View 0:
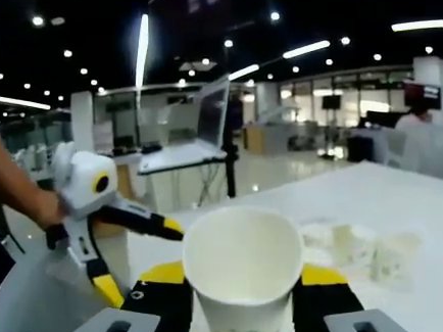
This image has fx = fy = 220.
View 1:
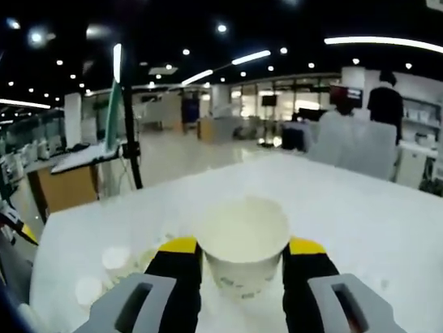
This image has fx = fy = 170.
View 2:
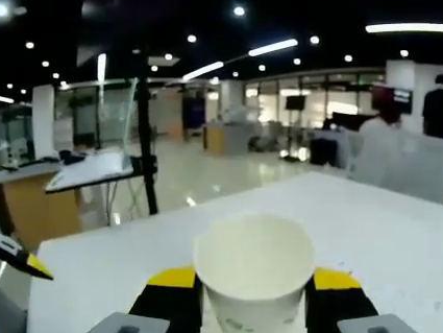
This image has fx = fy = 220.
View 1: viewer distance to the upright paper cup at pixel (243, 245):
9.3 centimetres.
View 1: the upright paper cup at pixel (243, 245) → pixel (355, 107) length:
292.1 centimetres.
